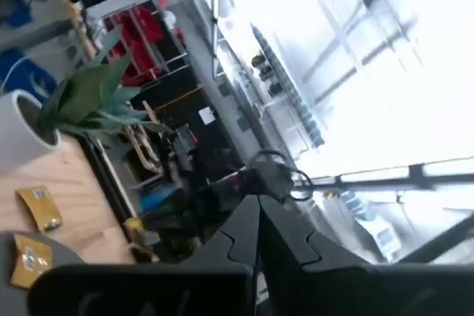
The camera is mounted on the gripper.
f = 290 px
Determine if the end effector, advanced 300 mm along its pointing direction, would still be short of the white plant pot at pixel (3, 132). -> no
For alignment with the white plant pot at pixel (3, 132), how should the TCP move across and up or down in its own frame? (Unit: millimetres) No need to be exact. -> left by 306 mm, then down by 33 mm
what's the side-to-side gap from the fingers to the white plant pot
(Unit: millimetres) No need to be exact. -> left by 306 mm
